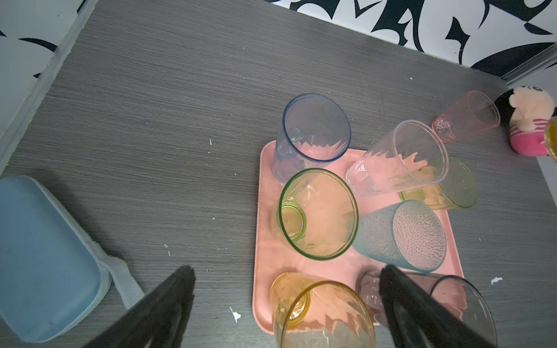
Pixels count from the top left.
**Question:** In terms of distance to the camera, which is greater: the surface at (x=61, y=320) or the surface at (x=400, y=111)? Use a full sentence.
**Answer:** Of the surface at (x=61, y=320) and the surface at (x=400, y=111), the one with the larger depth is the surface at (x=400, y=111).

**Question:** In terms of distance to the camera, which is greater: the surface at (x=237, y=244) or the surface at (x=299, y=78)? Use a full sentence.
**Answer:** Of the surface at (x=237, y=244) and the surface at (x=299, y=78), the one with the larger depth is the surface at (x=299, y=78).

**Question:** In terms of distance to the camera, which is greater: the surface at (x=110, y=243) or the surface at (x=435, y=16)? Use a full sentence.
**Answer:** Of the surface at (x=110, y=243) and the surface at (x=435, y=16), the one with the larger depth is the surface at (x=435, y=16).

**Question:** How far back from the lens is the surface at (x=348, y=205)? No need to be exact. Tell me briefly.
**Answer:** The surface at (x=348, y=205) is at a depth of 21 centimeters.

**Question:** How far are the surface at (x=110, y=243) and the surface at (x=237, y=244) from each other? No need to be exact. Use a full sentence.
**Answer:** The estimated distance from the surface at (x=237, y=244) to the surface at (x=110, y=243) is 16 centimeters.

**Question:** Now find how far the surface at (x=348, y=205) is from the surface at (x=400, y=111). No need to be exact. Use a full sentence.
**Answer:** distance from the surface at (x=400, y=111) to the surface at (x=348, y=205) is roughly 37 centimeters

